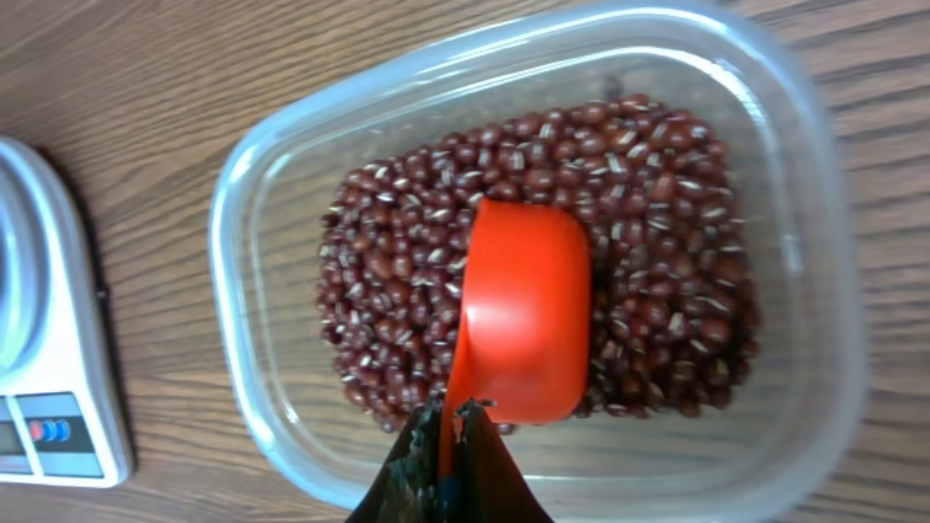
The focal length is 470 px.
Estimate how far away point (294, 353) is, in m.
0.230
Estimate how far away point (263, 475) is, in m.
0.245
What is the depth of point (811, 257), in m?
0.146
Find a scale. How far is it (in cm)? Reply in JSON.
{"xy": [63, 427], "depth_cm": 27.9}
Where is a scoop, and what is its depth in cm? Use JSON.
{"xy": [520, 349], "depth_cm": 11.0}
